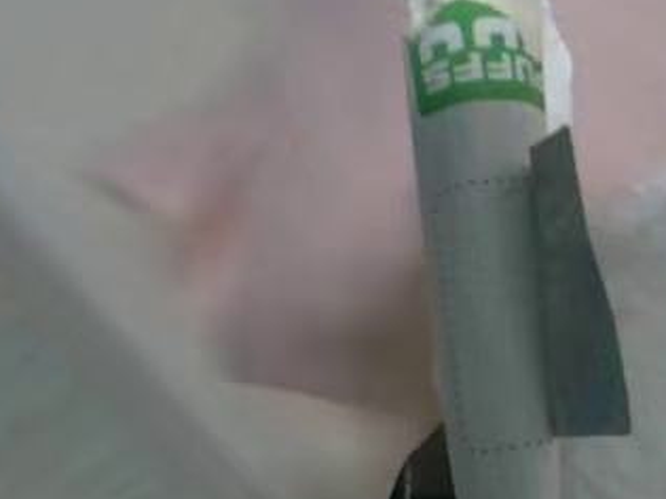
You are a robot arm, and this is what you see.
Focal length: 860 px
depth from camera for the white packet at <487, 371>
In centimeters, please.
6.5 cm

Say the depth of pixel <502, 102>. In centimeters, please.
6.7 cm

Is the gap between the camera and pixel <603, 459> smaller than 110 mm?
Yep

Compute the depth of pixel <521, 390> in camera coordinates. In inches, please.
2.5 in

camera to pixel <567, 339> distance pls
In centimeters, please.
6.4 cm

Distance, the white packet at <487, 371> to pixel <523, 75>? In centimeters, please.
2.4 cm

